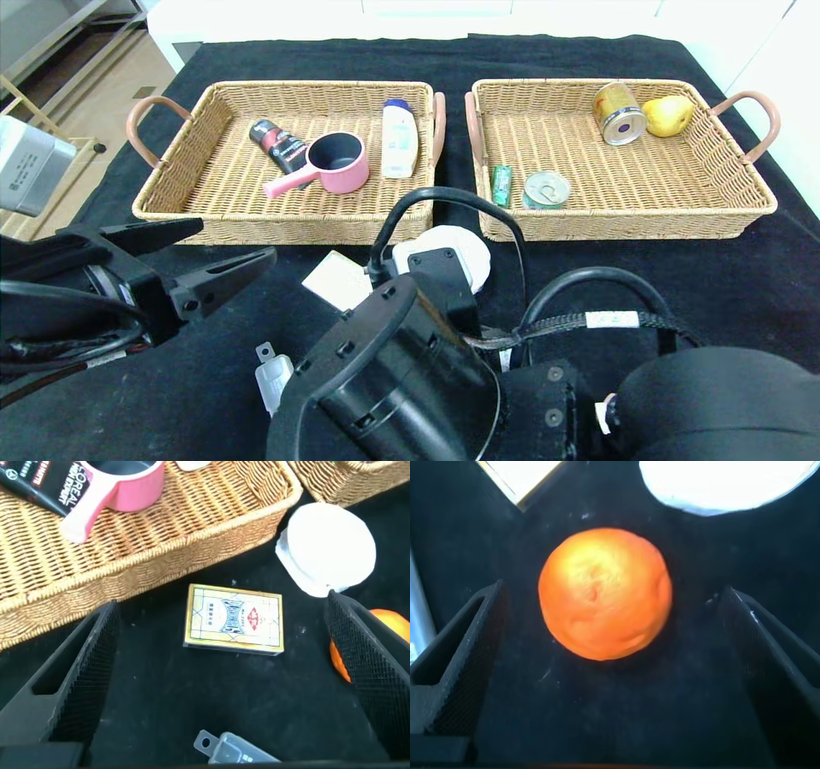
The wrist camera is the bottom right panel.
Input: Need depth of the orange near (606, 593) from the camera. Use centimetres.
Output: Around 13.3 cm
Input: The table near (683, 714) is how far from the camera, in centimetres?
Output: Around 19.7 cm
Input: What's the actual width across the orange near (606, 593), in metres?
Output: Around 0.067 m
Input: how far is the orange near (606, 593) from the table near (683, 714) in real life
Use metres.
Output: Around 0.115 m
